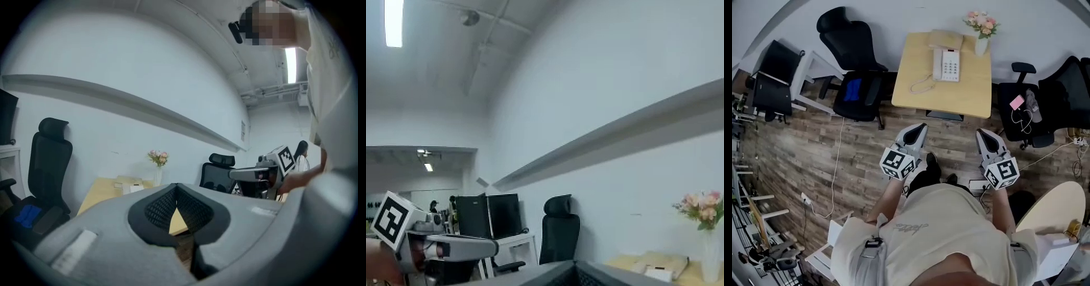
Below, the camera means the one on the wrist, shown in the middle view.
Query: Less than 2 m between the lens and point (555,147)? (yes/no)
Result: Yes.
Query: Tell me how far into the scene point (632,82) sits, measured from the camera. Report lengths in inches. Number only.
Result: 28.3
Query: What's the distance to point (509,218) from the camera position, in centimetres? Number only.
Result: 171.5
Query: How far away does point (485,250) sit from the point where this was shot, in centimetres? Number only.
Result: 18.9
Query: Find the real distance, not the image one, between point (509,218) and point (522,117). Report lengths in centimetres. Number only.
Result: 115.7
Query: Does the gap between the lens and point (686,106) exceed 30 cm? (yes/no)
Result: Yes.
